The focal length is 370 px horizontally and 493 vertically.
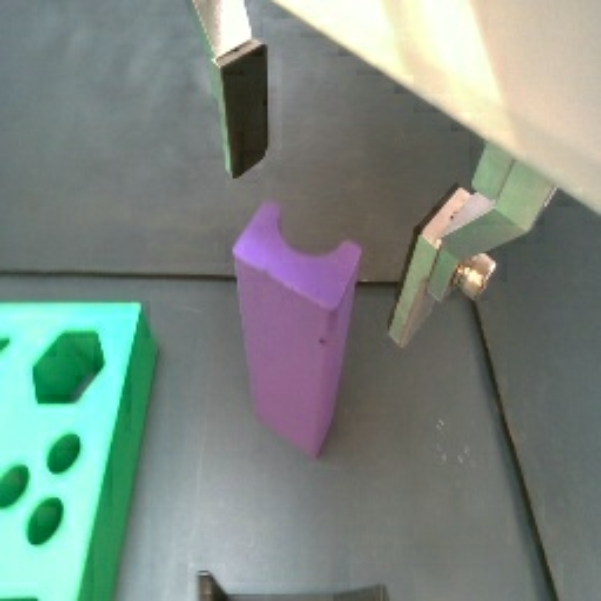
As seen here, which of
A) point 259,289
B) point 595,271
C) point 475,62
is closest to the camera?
point 475,62

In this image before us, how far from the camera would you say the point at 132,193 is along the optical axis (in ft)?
1.173

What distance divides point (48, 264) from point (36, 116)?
0.107m

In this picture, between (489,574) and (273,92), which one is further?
(273,92)

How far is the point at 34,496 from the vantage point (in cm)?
22.9

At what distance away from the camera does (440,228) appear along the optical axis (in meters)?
0.105

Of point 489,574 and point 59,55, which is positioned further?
point 59,55

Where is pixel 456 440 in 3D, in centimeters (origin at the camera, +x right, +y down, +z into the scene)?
(13.4, 8.4, 30.0)

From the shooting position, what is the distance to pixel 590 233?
296 millimetres

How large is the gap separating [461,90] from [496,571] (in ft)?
0.912

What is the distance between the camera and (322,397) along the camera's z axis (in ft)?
0.744

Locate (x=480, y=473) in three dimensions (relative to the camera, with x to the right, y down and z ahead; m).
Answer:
(0.147, 0.100, 0.287)

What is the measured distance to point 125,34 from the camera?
33.6 cm

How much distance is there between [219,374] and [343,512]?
136mm

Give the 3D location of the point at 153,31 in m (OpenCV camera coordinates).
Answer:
(-0.129, -0.188, 0.336)

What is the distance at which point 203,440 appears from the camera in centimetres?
29.8

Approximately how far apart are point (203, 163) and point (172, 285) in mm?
96

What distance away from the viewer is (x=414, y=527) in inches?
10.58

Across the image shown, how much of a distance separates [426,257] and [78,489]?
9.32 inches

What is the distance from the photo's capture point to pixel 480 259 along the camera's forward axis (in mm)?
101

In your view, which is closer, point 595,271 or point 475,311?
point 595,271

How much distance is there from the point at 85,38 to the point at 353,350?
32.9cm

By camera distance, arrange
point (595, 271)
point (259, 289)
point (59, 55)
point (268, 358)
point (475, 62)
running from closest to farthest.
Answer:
point (475, 62) < point (259, 289) < point (268, 358) < point (595, 271) < point (59, 55)
